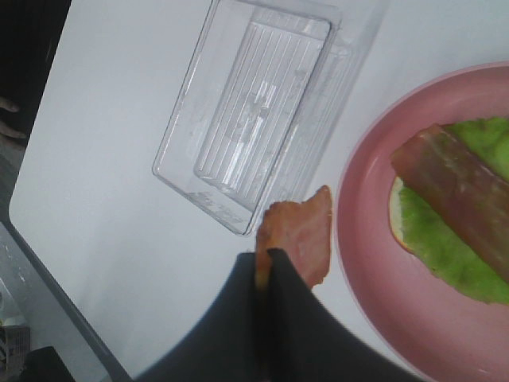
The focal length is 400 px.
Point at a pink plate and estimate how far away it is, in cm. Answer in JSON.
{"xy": [453, 336], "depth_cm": 27.4}
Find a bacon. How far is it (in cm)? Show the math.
Position in the image: (433, 163)
Endpoints: (445, 222), (494, 173)
Size in the image = √((494 - 445)² + (222 - 173)²) = 69 px
True size ≈ 4.1 cm
Distance = focal length · true size / size in the image = 400 · 4.1 / 69 = 23.8 cm
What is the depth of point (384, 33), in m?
0.318
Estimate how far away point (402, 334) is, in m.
0.283
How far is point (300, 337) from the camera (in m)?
0.074
